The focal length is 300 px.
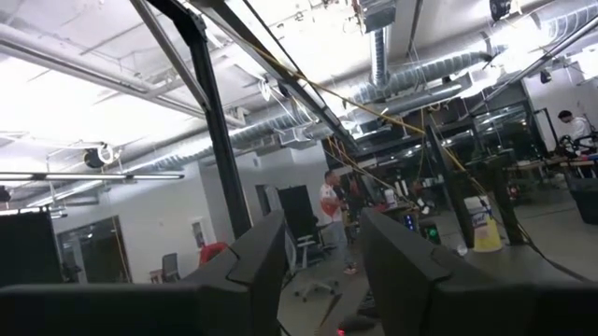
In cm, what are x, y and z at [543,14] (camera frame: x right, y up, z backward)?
(336.4, 212.4, -408.3)

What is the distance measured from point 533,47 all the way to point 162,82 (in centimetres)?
538.7

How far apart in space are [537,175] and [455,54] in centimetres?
263.5

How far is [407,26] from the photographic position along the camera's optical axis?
12.660 feet

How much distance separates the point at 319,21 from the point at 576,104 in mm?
4657

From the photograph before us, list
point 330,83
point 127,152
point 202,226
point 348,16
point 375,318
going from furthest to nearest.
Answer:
point 202,226
point 127,152
point 330,83
point 348,16
point 375,318

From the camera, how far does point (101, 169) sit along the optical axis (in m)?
4.690

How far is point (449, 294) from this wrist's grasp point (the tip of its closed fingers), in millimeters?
55

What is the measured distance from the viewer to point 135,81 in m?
3.071

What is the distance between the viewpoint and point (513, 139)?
17.297ft

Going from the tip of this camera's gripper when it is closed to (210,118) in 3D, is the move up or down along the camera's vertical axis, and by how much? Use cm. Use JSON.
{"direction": "up", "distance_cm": 14.2}

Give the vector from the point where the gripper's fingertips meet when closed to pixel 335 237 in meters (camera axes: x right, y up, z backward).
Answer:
(0.610, -1.034, -4.633)

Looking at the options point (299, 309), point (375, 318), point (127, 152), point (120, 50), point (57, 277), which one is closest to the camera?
point (375, 318)

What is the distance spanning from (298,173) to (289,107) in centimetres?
119.7

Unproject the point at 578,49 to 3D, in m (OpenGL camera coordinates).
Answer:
(4.539, 1.936, -4.825)

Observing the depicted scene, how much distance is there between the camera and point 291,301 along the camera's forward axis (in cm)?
403.7

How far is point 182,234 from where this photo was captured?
536.6 centimetres

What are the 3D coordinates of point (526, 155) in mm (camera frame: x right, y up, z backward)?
(3983, 259, -5182)

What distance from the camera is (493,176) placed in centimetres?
118.5

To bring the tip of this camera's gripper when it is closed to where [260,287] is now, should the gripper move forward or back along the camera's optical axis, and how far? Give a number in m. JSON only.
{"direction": "back", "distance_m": 0.048}

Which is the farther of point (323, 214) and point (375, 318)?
point (323, 214)

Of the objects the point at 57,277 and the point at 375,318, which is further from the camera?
the point at 57,277

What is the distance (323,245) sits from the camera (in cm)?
477.2

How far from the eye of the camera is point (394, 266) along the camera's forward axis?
3.12 inches

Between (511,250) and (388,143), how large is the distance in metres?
4.444

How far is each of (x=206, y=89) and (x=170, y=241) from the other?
205.33 inches

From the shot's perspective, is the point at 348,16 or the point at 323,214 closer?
the point at 348,16
